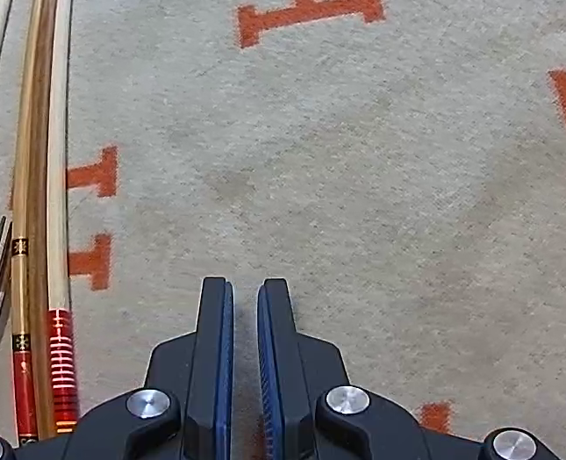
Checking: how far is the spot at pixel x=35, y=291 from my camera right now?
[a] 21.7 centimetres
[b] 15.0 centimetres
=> [b] 15.0 centimetres
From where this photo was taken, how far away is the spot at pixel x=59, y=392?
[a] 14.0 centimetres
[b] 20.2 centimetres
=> [a] 14.0 centimetres
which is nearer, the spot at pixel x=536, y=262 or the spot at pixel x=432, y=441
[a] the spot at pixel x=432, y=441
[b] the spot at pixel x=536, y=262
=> [a] the spot at pixel x=432, y=441
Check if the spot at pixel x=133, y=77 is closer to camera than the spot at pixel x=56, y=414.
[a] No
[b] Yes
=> [a] No
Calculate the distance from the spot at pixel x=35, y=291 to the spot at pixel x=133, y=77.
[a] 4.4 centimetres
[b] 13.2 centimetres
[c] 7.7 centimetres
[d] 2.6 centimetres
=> [c] 7.7 centimetres
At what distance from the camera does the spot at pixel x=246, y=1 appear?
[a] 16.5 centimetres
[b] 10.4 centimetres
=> [a] 16.5 centimetres
